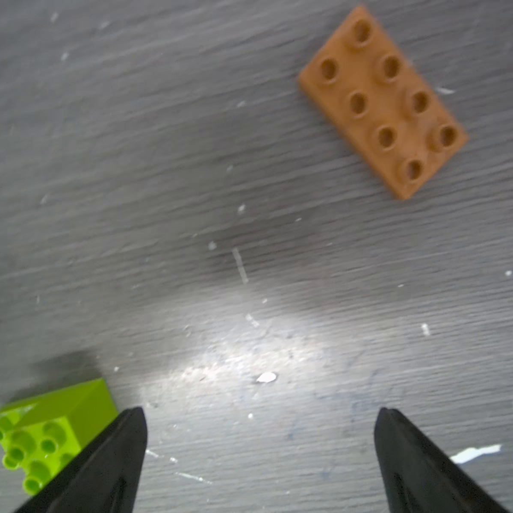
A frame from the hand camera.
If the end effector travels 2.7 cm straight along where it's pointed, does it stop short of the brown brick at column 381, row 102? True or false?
True
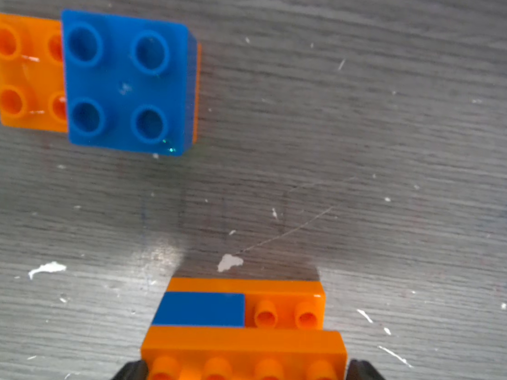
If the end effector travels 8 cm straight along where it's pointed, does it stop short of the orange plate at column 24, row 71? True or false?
False
